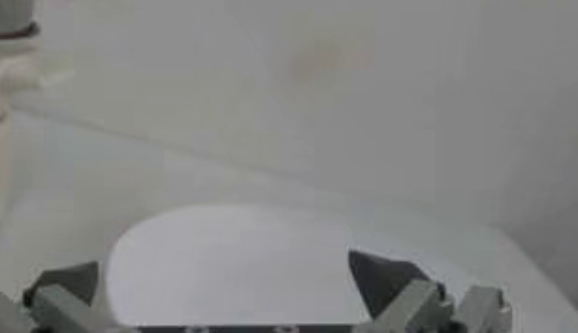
1. Can you tell me whether the spot at (112, 298) or the spot at (460, 102) is closer to the camera?
The spot at (112, 298)
2. Tell me the distance between the spot at (272, 70) and the spot at (112, 298). (in metres)
Approx. 0.417m
3. what is distance of the spot at (223, 106) to the camera
(in metres)
Approx. 0.722m
4. Is the spot at (272, 70) less than 0.34m away from where the picture was taken?
No
5. So how far is the spot at (503, 153) from the spot at (465, 200)? (in metres)
Approx. 0.069m
6. The spot at (368, 185) is how far from the camera? (in metres)
Approx. 0.754m
7. If I drew a straight line from the spot at (223, 106) to the spot at (368, 185), how long would it be? (in metres)
Approx. 0.194m
8. Where along the depth axis is the spot at (465, 200), counting from the camera? (in metres)
Approx. 0.767m
